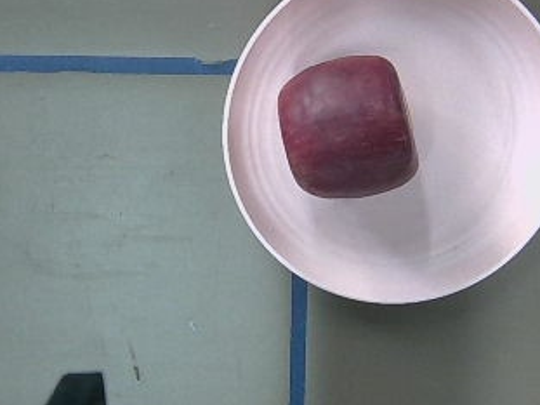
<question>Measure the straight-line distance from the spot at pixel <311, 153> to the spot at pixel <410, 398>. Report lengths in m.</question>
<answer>About 0.200 m.</answer>
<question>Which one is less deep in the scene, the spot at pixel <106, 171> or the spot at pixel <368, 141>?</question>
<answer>The spot at pixel <368, 141>.</answer>
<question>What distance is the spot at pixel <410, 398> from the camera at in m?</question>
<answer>About 0.520 m.</answer>
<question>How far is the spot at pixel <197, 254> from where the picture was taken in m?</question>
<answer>About 0.502 m.</answer>
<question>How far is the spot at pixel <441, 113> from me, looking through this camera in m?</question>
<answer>About 0.476 m.</answer>
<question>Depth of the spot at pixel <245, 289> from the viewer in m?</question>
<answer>About 0.506 m.</answer>
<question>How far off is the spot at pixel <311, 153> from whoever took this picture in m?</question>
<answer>About 0.407 m.</answer>
